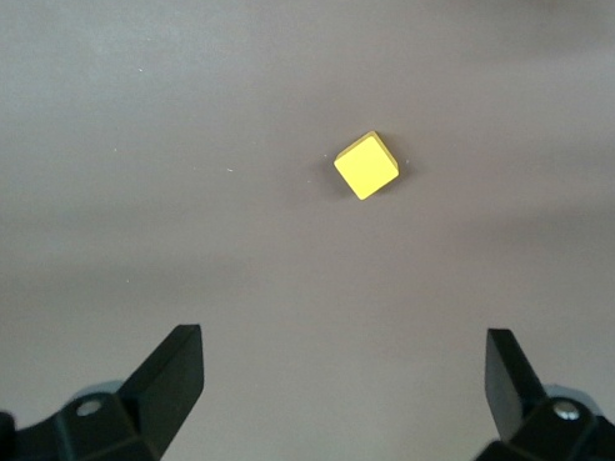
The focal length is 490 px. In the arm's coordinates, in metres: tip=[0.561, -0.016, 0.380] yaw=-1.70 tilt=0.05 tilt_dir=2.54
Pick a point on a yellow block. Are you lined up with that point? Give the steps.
Yellow block: pixel (368, 168)
Where the gripper would land: (374, 170)
Gap right in the image ~ -0.006 m
Gap up in the image ~ 0.003 m
Image right, in the arm's axes = (cos(yaw), sin(yaw)) = (cos(-1.70), sin(-1.70)) = (-0.129, -0.992)
Image up, in the arm's axes = (-sin(yaw), cos(yaw)) = (0.992, -0.129)
Move = gap right * image right + gap up * image up = -0.006 * (-0.129, -0.992) + 0.003 * (0.992, -0.129) = (0.004, 0.006) m
New position = tip + move = (0.561, -0.016) + (0.004, 0.006) = (0.565, -0.010) m
Distance to move = sqrt(0.004**2 + 0.006**2) = 0.007 m
Lined up (within 0.02 m)? 0.007 < 0.02, so yes
